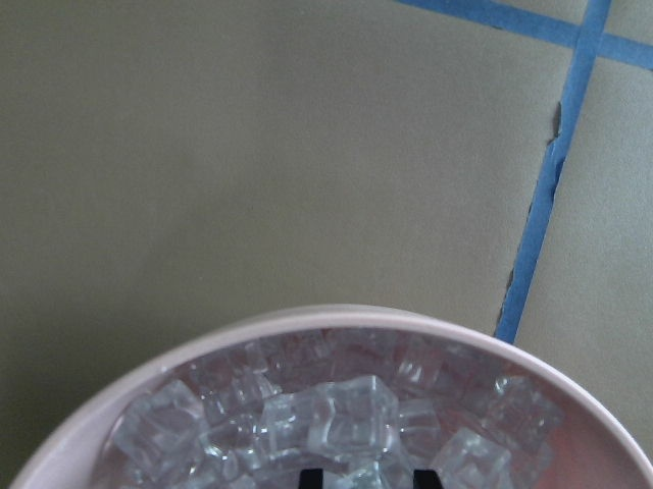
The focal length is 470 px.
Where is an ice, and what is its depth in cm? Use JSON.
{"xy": [157, 430], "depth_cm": 15.9}
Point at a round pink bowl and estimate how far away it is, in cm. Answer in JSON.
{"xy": [597, 453], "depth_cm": 14.4}
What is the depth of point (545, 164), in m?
0.214
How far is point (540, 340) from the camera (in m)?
0.224
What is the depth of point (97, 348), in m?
0.214
